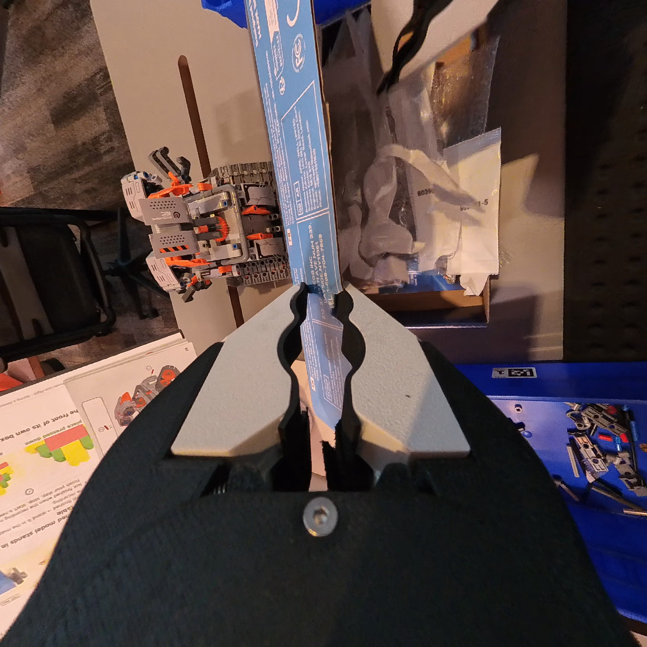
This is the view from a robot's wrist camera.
camera depth of the open box seen at (437, 301) = 0.370m
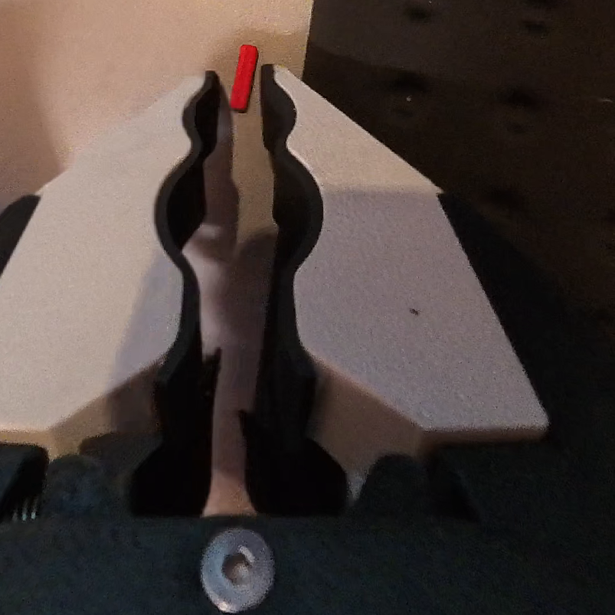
camera depth of the surface at (284, 383) = 0.081m
